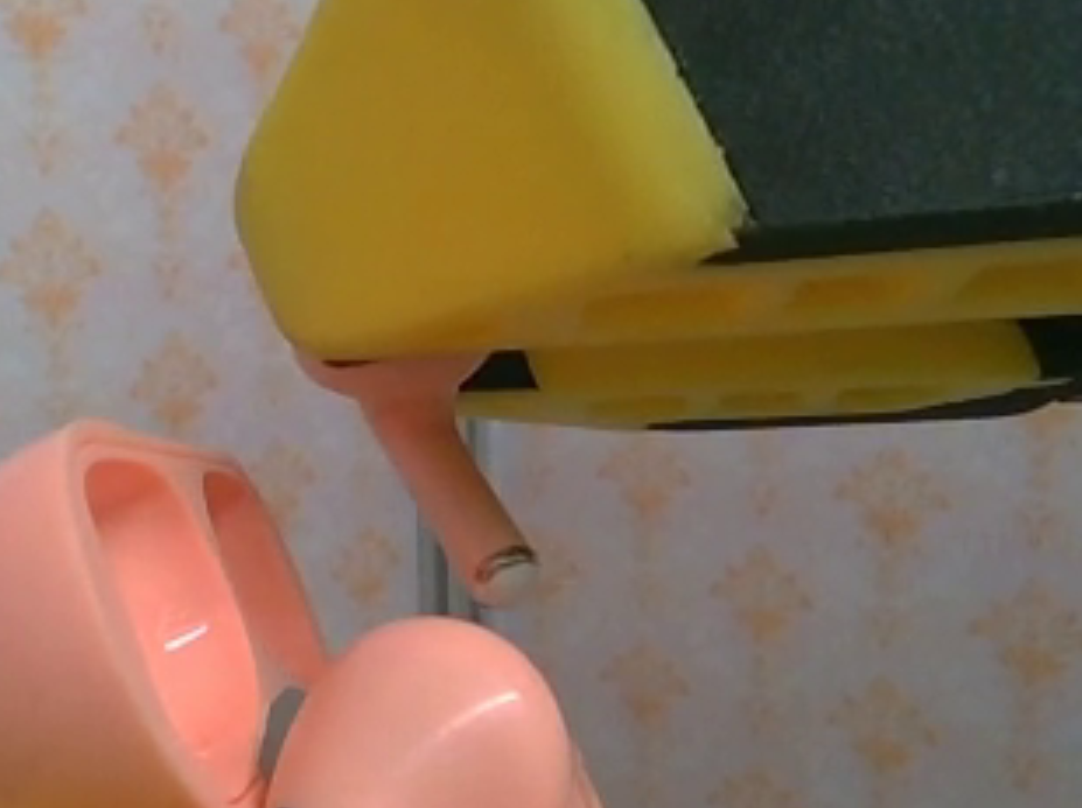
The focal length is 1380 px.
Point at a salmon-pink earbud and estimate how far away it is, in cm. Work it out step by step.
Position in the image: (421, 792)
Endpoints: (278, 764), (572, 764)
Span in pixels = 572 - 278 = 294 px
Actual span ≈ 1.4 cm
Distance from the camera = focal length * actual span / span in pixels = 1380 * 1.4 / 294 = 6.6 cm
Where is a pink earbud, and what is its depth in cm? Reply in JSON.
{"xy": [404, 393], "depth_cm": 11.1}
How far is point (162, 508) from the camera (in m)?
0.081
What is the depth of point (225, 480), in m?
0.094
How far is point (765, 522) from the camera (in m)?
0.747
